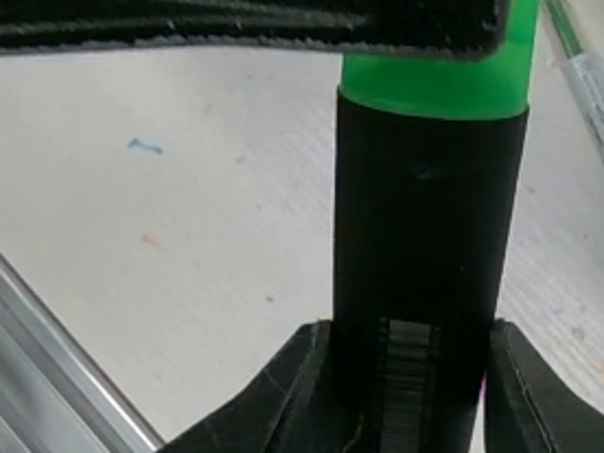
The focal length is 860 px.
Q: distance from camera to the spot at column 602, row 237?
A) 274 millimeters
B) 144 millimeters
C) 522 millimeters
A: A
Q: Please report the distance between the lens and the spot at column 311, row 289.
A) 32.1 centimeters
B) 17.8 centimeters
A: A
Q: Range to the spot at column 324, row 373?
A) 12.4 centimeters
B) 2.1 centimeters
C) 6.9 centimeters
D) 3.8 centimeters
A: A
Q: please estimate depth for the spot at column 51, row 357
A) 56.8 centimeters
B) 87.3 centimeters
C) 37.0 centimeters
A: C
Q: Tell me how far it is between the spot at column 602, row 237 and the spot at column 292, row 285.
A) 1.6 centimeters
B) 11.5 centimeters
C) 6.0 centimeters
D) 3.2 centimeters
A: B
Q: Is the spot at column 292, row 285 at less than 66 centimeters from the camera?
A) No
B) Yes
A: B
